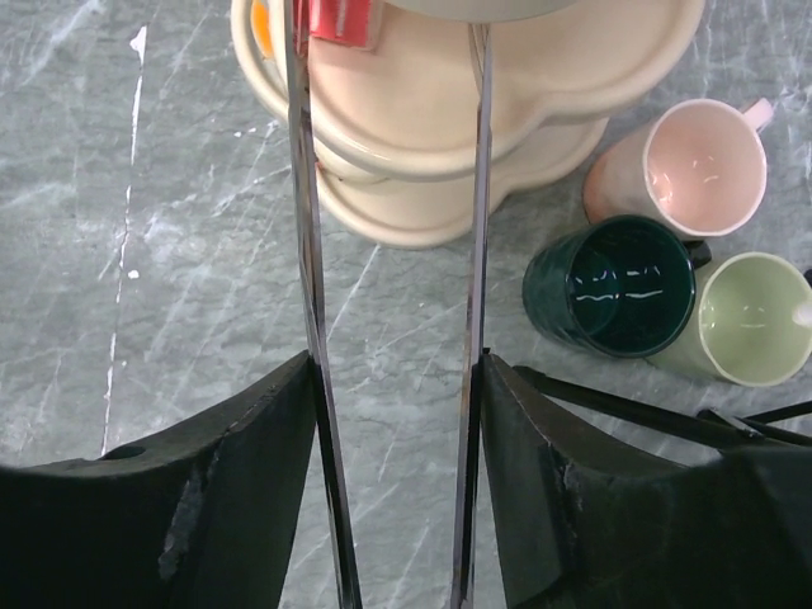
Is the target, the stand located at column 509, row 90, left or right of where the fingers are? right
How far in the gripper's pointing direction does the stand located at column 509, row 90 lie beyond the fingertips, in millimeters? approx. 151mm
